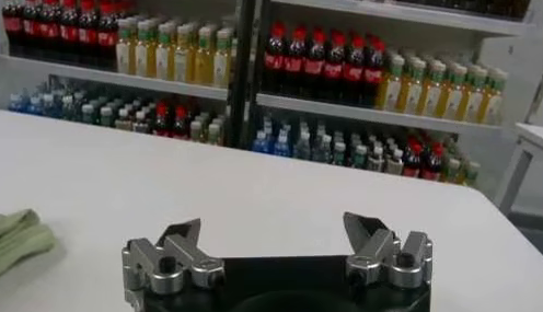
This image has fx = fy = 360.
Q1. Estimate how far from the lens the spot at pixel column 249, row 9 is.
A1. ~45.4 inches.

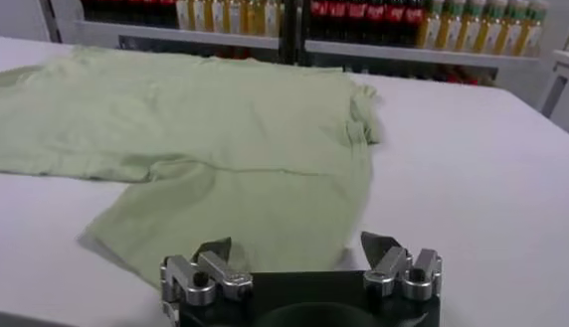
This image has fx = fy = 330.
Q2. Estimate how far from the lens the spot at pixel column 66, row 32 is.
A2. ~56.3 inches.

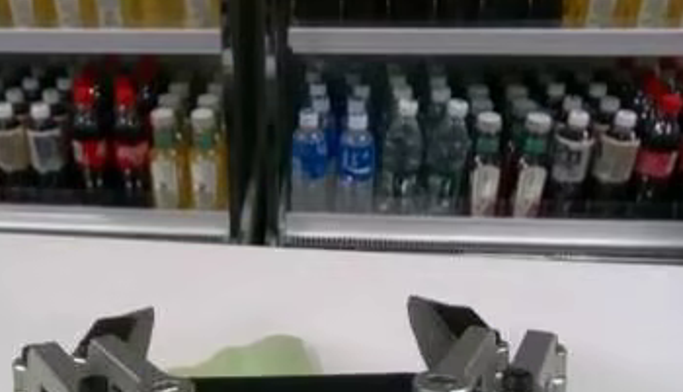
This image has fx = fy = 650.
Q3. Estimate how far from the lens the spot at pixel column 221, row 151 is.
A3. ~44.4 inches.

